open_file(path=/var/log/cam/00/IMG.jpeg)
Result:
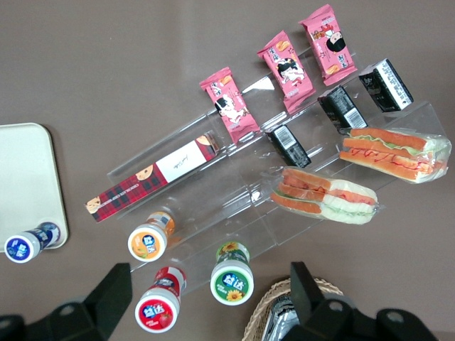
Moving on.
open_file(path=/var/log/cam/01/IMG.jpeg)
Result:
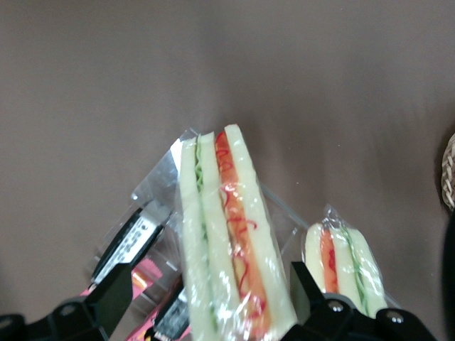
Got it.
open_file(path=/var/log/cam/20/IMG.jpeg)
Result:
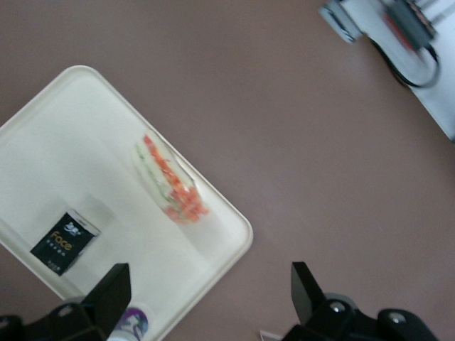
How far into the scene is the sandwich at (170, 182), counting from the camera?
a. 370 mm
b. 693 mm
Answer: a. 370 mm
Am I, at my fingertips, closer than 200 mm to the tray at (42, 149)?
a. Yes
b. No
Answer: b. No
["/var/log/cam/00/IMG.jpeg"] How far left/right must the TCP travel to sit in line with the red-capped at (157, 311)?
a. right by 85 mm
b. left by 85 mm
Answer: b. left by 85 mm
